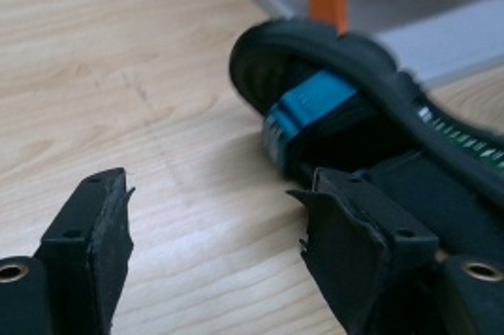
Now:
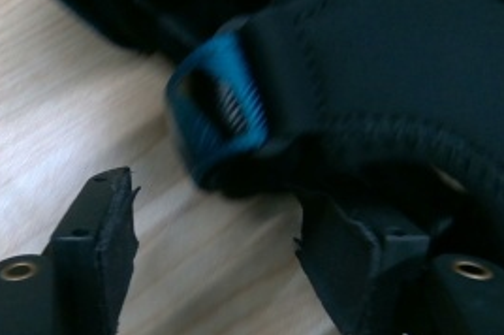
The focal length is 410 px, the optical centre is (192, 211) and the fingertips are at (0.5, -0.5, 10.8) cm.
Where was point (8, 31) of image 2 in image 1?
[219, 153]
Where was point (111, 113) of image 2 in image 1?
[266, 204]
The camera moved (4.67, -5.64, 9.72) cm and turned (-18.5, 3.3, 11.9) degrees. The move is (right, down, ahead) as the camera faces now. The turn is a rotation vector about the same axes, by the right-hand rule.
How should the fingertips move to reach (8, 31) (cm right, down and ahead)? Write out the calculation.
In image 1: (219, 153)
Lens distortion: small
Corrected for the turn = (219, 153) rotated by (18.5, -3.3, -11.9) degrees = (168, 5)
Shift in x = 168 - 8 = 160 px
Pixels from centre = 168 - 192 = -24 px
Depth = (focal length * move right - pixels from centre * move ahead) / shift = (410 * 4.67 - (-24) * 9.72) / 160 = (1914.7 - (-233.28)) / 160 = 2147.98 / 160 = 13.4 cm
Right of the camera = (x - centre x) * depth / focal length = (8 - 192) * 13.4 / 410 = -6.0 cm
Down from the camera = (y - centre y) * depth / focal length = (31 - 211) * 13.4 / 410 = -5.9 cm
Offset = (right, down, depth) - fingertips = (-6.0, -5.9, 13.4) - (0.5, -0.5, 10.8) = (-6.5, -5.4, 2.6) cm
Between the fingers? no
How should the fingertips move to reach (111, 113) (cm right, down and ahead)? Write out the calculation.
In image 1: (266, 204)
Lens distortion: small
Corrected for the turn = (266, 204) rotated by (18.5, -3.3, -11.9) degrees = (228, 54)
Shift in x = 228 - 111 = 117 px
Pixels from centre = 228 - 192 = 36 px
Depth = (focal length * move right - pixels from centre * move ahead) / shift = (410 * 4.67 - 36 * 9.72) / 117 = (1914.7 - 349.92) / 117 = 1564.78 / 117 = 13.4 cm
Right of the camera = (x - centre x) * depth / focal length = (111 - 192) * 13.4 / 410 = -2.6 cm
Down from the camera = (y - centre y) * depth / focal length = (113 - 211) * 13.4 / 410 = -3.2 cm
Offset = (right, down, depth) - fingertips = (-2.6, -3.2, 13.4) - (0.5, -0.5, 10.8) = (-3.1, -2.7, 2.6) cm
Between the fingers? no
